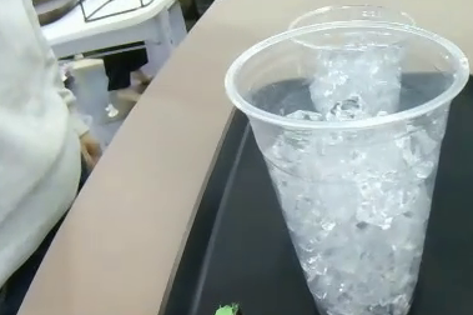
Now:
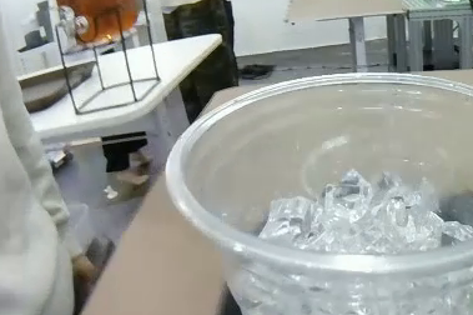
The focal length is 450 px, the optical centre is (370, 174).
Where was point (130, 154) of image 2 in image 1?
[131, 73]
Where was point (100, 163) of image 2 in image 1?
[101, 83]
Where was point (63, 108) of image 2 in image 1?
[72, 17]
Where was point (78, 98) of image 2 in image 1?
[87, 8]
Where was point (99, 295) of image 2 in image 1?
[111, 157]
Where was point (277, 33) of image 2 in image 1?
out of view
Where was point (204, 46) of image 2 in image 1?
out of view
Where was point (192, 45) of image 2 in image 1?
out of view
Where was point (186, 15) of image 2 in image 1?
out of view
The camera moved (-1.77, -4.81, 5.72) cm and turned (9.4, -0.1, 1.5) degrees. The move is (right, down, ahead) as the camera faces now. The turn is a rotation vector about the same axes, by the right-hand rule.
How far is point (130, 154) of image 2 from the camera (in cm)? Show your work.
Match in image 1: (131, 73)
Lens distortion: too large to triangulate
Depth by eye: about 223.2 cm
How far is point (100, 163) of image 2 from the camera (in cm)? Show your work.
Match in image 1: (101, 83)
Lens distortion: too large to triangulate
Depth by eye: about 247.0 cm
